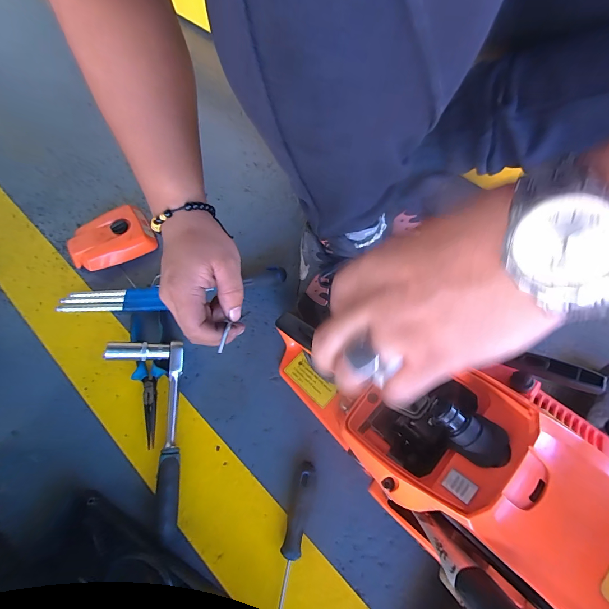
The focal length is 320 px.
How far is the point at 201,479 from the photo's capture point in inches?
16.26

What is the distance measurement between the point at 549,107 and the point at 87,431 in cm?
66.3

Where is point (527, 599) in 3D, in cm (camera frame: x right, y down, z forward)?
(15.5, 20.4, 22.2)

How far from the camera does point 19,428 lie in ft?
1.49

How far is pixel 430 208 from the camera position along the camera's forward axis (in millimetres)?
418

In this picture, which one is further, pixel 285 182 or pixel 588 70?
pixel 285 182

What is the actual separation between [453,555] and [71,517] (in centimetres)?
43.1

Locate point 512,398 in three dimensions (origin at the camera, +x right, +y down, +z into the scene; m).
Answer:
(0.158, 0.071, 0.244)

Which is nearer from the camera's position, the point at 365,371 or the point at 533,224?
the point at 533,224

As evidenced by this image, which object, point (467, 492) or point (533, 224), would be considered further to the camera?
point (467, 492)

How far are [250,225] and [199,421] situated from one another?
1.053 ft

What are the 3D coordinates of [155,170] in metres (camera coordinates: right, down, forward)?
(-0.140, -0.126, 0.302)

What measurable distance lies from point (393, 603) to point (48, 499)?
431 millimetres

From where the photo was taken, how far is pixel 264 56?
15.0 cm

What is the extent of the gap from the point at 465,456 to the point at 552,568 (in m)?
0.07

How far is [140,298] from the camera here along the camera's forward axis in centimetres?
48.7

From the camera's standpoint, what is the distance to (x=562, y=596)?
0.19 metres

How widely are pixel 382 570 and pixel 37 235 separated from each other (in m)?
0.74

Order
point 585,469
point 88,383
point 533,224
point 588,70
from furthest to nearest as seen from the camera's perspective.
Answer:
point 88,383 > point 588,70 > point 585,469 > point 533,224

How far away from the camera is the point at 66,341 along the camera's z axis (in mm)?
487

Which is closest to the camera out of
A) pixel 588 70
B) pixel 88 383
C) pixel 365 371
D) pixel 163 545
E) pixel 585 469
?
pixel 365 371

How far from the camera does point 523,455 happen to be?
21.6cm

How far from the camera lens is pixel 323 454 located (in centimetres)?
41.6
